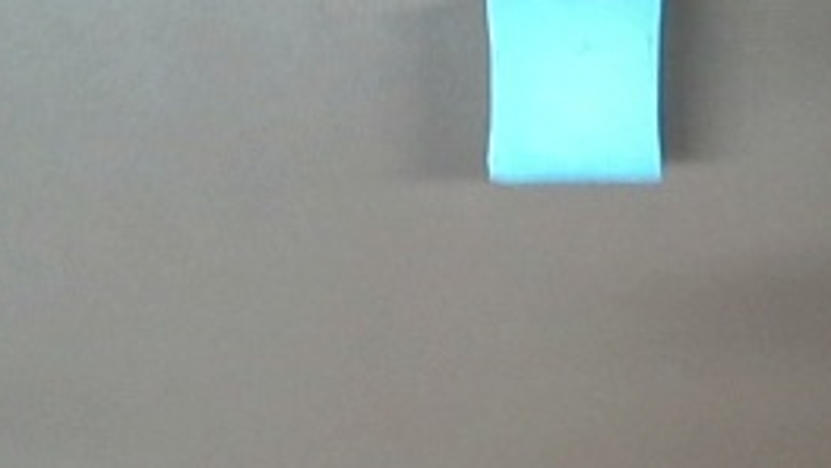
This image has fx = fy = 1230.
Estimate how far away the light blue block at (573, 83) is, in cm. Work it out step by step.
Physical span: about 5.6 cm
Endpoints: (491, 83), (658, 83)
Span in pixels = 658 - 491 = 167 px
Distance from the camera = focal length * physical span / span in pixels = 1230 * 5.6 / 167 = 41.2 cm
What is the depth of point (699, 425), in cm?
50.8
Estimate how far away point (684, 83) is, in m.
0.461
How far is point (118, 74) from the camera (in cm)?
46.6
